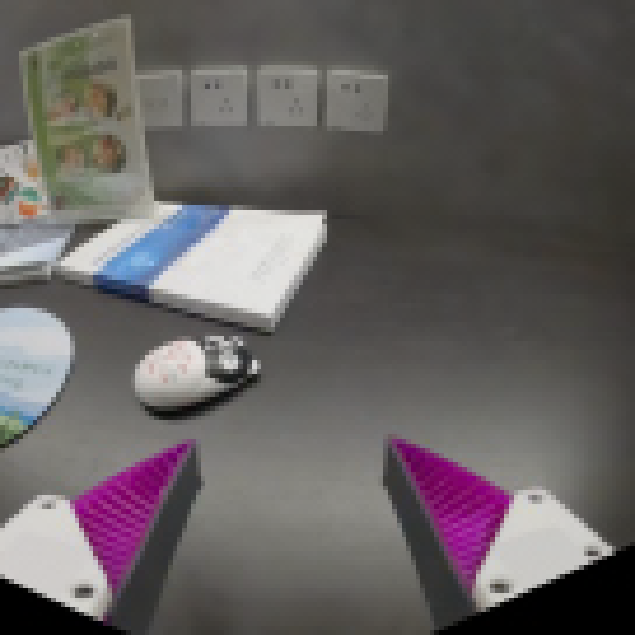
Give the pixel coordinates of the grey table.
459,305
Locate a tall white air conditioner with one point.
can't see any tall white air conditioner
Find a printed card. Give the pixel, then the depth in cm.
81,109, 47 centimetres
